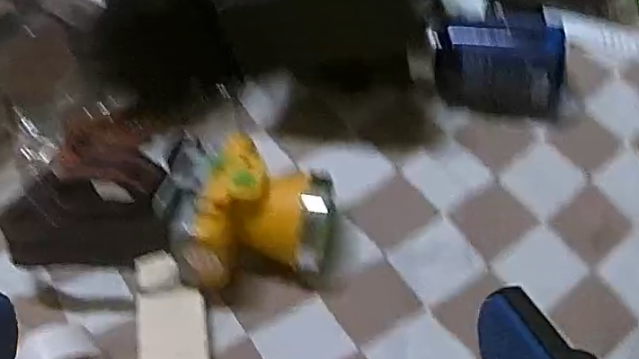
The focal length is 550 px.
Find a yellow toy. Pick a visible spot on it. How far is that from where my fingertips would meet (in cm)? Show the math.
Where the fingertips would meet: at (250, 268), depth ≈ 13.1 cm
Yellow toy: at (280, 218), depth ≈ 26.8 cm
Ahead = object depth − fingertip depth = 26.8 − 13.1 = 13.7 cm
Right of the fingertips ≈ 1.4 cm
Down from the fingertips ≈ 1.1 cm
Total distance = √(ahead² + right² + down²) = √(13.7² + 1.4² + 1.1²) = 13.8 cm
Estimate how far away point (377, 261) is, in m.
0.283
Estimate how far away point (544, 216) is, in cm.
27.4
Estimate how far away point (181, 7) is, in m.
0.367
